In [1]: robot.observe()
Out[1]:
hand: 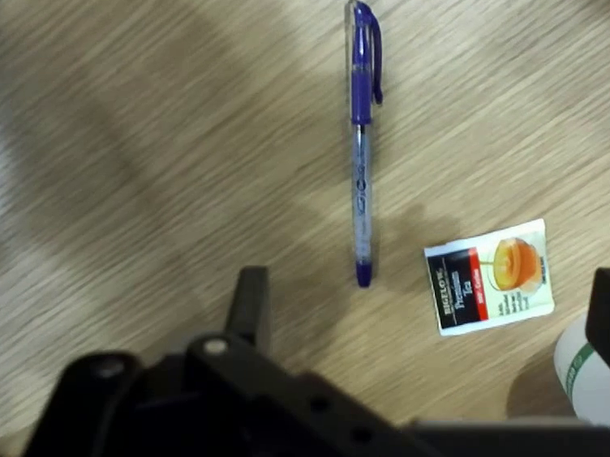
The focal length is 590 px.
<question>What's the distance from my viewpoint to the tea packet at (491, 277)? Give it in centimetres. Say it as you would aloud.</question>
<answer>Thirty-two centimetres</answer>
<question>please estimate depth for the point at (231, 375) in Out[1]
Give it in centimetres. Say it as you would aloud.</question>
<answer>Eleven centimetres</answer>
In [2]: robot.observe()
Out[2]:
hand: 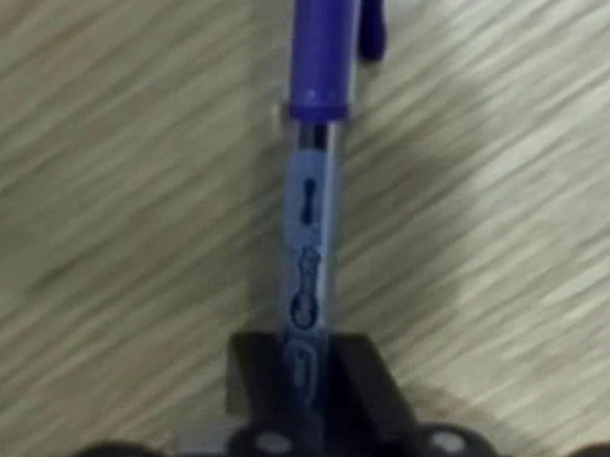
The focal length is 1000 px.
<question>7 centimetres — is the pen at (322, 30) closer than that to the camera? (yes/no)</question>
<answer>No</answer>
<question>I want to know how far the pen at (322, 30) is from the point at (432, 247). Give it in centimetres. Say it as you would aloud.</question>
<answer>Four centimetres</answer>
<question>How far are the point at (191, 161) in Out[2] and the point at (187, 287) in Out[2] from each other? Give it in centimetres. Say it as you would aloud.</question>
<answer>Two centimetres</answer>
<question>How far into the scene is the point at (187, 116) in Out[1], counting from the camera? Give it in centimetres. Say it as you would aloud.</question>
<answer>Twenty-eight centimetres</answer>
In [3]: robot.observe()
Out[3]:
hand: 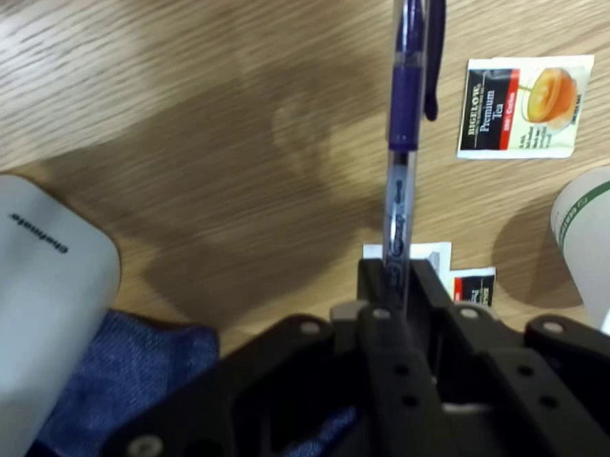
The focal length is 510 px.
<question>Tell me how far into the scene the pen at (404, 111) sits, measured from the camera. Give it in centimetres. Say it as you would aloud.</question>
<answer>Fourteen centimetres</answer>
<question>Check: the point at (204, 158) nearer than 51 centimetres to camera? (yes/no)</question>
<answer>Yes</answer>
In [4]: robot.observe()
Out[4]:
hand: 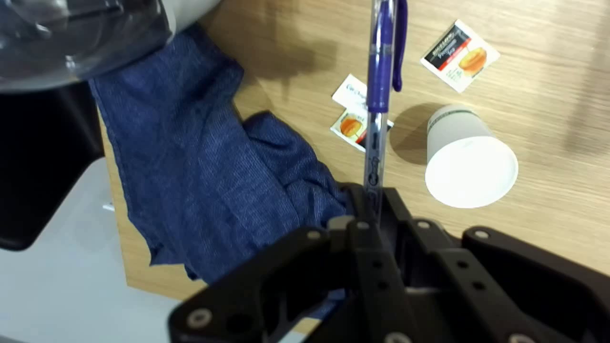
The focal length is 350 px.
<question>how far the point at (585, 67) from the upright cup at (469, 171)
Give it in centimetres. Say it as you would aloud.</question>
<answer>Eighteen centimetres</answer>
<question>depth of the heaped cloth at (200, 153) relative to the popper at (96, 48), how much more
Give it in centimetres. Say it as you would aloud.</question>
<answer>Twenty-eight centimetres</answer>
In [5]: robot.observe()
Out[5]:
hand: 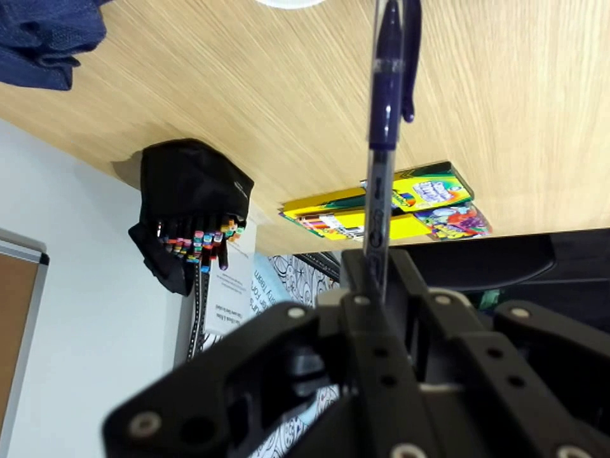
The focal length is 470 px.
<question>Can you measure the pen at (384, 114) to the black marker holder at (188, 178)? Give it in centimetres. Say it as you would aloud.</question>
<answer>Sixty-three centimetres</answer>
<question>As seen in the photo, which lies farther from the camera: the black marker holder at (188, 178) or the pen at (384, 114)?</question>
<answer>The black marker holder</answer>
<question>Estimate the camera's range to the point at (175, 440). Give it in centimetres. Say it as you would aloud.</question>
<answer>Eight centimetres</answer>
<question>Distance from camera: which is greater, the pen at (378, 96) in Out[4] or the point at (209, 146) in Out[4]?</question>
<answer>The point at (209, 146) in Out[4]</answer>
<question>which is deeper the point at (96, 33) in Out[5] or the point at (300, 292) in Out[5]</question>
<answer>The point at (300, 292) in Out[5]</answer>
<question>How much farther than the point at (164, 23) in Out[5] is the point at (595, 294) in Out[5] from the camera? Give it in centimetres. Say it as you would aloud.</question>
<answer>Three hundred ninety-nine centimetres</answer>
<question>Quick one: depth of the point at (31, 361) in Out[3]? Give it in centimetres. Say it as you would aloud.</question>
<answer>Twenty-four centimetres</answer>
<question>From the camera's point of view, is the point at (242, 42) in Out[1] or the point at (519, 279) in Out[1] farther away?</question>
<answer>The point at (519, 279) in Out[1]</answer>
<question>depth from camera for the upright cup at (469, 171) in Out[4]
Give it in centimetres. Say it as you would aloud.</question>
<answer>Thirty-six centimetres</answer>
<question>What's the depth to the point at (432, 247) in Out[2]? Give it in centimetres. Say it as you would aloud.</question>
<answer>Seventeen centimetres</answer>
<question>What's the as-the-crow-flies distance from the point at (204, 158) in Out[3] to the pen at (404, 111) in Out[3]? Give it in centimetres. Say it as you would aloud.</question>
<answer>Nineteen centimetres</answer>
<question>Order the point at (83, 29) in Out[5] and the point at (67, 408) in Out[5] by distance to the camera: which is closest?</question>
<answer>The point at (83, 29) in Out[5]</answer>
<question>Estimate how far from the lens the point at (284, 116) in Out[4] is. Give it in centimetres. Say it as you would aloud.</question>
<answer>Forty-seven centimetres</answer>
